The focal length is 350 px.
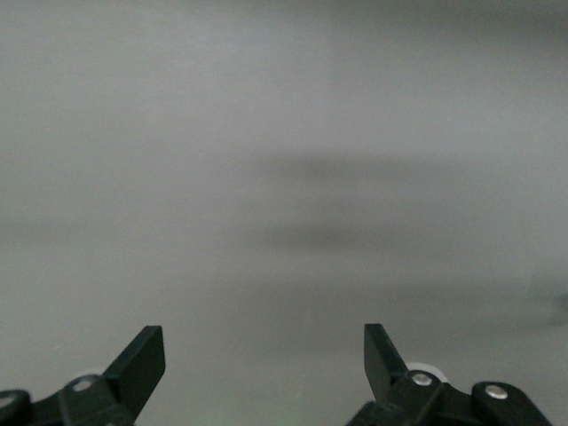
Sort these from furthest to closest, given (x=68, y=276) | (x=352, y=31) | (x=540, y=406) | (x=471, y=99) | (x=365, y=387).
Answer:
(x=540, y=406) > (x=365, y=387) > (x=68, y=276) > (x=471, y=99) > (x=352, y=31)

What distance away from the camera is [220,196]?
45.2cm

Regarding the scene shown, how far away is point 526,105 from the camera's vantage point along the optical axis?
1.433 feet

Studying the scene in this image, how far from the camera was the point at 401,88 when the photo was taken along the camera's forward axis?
421 mm

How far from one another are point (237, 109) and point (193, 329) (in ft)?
1.072

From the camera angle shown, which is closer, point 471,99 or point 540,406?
point 471,99

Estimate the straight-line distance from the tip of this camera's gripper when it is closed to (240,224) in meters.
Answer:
0.311

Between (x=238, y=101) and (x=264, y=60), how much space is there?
2.20 inches

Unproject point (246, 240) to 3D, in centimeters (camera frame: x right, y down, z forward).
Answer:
(-5.6, 3.2, 47.4)

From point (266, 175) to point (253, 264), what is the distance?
0.130 metres

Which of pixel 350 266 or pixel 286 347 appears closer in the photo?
pixel 350 266

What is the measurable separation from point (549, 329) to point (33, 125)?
808 millimetres

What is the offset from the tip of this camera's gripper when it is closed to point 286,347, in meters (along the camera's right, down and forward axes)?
(0.009, 0.142, 0.372)

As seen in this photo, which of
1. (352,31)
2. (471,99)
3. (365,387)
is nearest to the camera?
(352,31)

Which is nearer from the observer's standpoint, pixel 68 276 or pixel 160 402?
pixel 68 276

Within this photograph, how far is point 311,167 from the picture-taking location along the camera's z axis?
17.58 inches

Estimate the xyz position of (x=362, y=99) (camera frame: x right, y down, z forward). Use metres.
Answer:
(0.093, -0.144, 0.423)

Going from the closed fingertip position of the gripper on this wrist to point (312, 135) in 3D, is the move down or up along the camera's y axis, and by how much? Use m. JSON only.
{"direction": "up", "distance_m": 0.165}

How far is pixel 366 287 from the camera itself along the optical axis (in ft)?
1.672

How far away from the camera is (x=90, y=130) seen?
1.367ft

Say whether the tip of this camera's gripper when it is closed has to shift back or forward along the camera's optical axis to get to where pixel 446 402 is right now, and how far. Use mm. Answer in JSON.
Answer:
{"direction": "back", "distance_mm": 64}

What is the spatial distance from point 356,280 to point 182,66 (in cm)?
36.6

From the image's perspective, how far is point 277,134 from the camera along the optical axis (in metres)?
0.430

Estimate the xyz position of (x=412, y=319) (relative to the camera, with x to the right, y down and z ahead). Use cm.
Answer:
(19.5, 16.1, 53.3)

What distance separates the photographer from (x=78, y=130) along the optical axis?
41.6 cm

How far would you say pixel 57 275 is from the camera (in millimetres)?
476

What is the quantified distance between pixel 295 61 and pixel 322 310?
346 mm
